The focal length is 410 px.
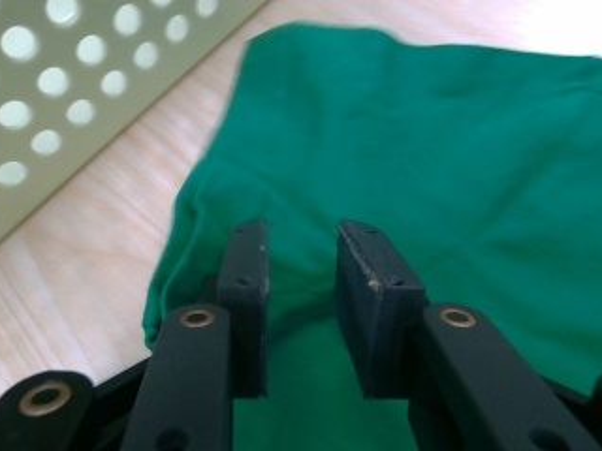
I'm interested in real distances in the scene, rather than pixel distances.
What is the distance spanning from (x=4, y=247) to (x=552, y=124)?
0.648 ft

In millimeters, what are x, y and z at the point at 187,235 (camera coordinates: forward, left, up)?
(128, 37, -3)

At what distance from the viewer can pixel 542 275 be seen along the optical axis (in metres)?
0.129

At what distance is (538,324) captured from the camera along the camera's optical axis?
121 millimetres

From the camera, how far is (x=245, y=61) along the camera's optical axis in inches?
6.42

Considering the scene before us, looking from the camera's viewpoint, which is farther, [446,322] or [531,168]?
[531,168]

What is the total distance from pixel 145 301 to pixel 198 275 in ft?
0.082

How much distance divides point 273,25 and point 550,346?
15.0cm

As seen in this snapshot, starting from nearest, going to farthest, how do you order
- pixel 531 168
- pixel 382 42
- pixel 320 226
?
1. pixel 320 226
2. pixel 531 168
3. pixel 382 42

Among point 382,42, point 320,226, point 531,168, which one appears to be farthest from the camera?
point 382,42

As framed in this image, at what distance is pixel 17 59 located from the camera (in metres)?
0.102

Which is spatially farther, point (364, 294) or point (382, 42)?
point (382, 42)

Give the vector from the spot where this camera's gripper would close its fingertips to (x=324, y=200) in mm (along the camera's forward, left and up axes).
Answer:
(9, -8, 14)

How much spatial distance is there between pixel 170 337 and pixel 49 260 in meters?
0.103

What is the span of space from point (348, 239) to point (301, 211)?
0.033 metres

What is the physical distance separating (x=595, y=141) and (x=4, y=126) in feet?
0.611

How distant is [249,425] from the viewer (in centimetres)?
9.4

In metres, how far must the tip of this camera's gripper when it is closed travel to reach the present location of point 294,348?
0.026

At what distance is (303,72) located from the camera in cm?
15.0

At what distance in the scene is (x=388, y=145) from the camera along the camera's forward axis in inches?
5.31

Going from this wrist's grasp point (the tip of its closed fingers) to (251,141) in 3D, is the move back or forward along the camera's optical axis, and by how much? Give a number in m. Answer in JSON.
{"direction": "forward", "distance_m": 0.026}

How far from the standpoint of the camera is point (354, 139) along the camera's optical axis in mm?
132

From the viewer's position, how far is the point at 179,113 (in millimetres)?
156

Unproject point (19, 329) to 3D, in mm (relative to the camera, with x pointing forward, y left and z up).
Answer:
(129, 95, -35)

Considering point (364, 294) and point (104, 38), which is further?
point (104, 38)

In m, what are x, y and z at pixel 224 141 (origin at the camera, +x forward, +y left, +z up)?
(0.148, 0.028, 0.031)

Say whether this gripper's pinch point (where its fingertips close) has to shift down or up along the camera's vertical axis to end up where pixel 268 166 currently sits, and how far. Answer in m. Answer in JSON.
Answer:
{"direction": "up", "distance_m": 0.025}
